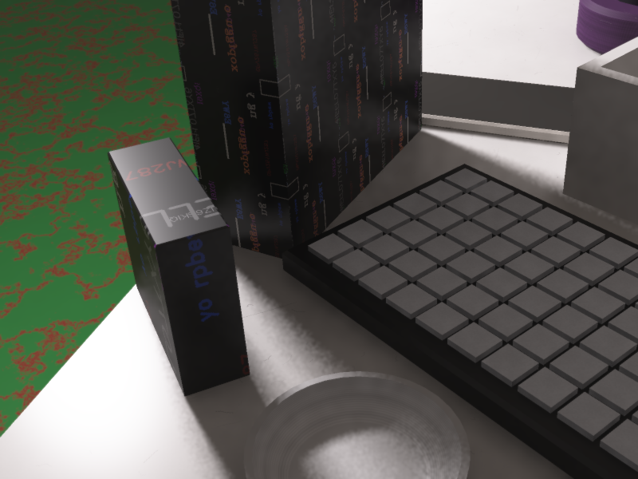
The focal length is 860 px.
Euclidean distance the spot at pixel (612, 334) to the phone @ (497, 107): 0.239 meters
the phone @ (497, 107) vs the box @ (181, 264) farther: the phone
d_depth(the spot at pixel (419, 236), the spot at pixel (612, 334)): 0.068 meters
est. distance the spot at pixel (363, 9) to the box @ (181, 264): 0.188 meters
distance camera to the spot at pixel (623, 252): 0.403 meters
